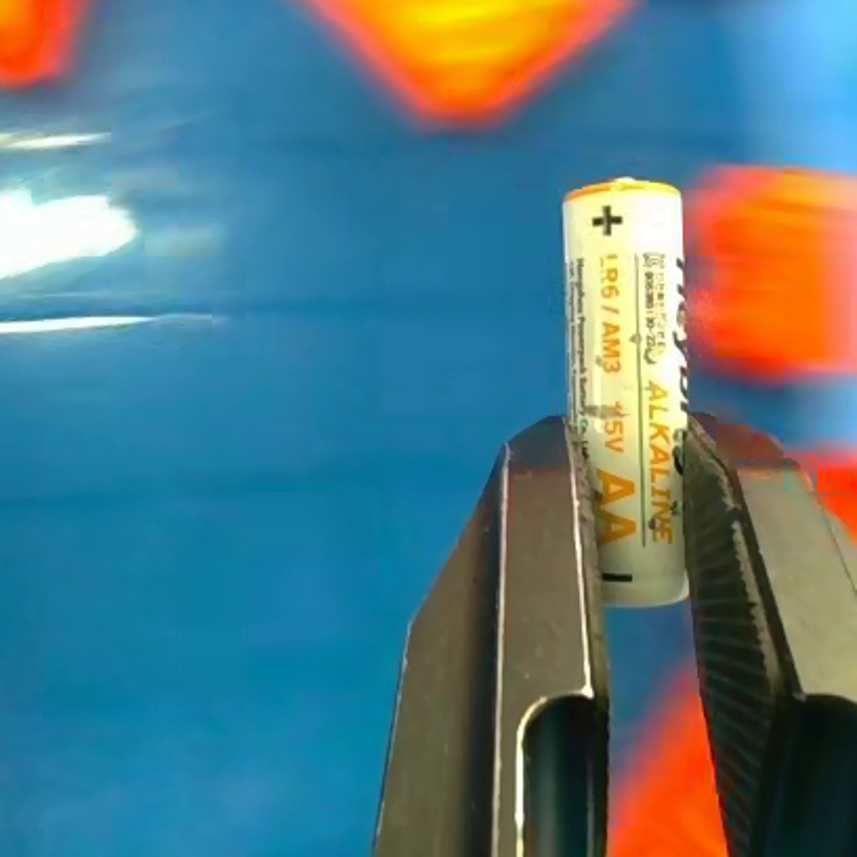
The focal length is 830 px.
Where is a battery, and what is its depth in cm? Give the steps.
Pixel: (622, 393)
Opposite edges: (622, 179), (633, 605)
Span in the image = sqrt((633 - 622)^2 + (605 - 179)^2) = 426 px
Physical span: about 4.7 cm
Distance from the camera = focal length * physical span / span in the image = 830 * 4.7 / 426 = 9.2 cm
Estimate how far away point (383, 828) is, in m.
0.054
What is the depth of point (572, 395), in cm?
9.6
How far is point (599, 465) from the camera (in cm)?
9.1
